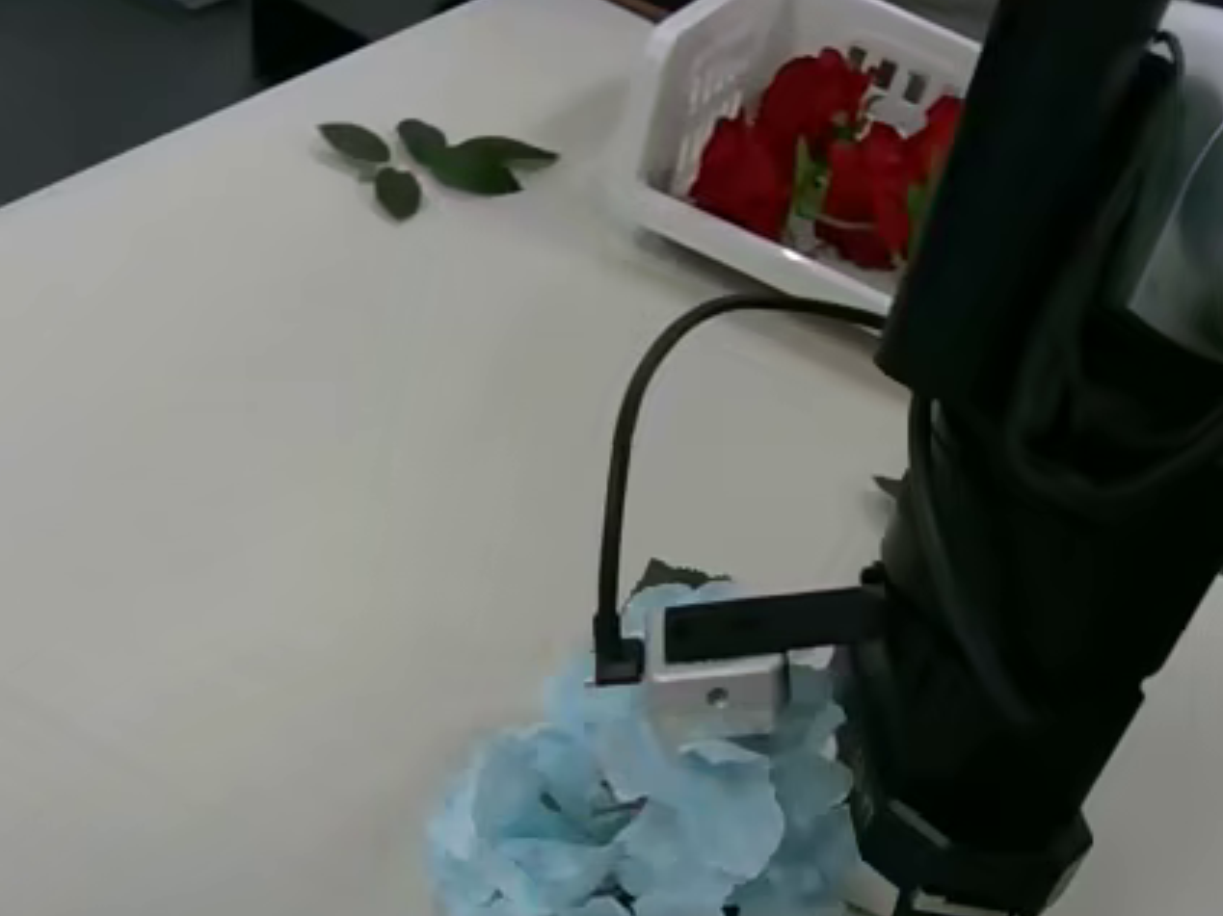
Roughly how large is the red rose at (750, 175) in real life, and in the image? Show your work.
Real span ≈ 5.9 cm
Opposite edges: (701, 159), (791, 189)
Span in pixels = √((791 − 701)² + (189 − 159)²) = 95 px
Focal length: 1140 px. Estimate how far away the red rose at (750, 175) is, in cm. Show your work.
Distance from the camera = focal length × real span ÷ span in pixels = 1140 × 5.9 ÷ 95 = 70.8 cm
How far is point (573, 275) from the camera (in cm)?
68.3
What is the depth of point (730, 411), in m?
0.63
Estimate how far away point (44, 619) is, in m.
0.43
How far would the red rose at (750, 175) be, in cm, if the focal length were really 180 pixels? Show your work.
Distance from the camera = focal length × real span ÷ span in pixels = 180 × 5.9 ÷ 95 = 11.2 cm
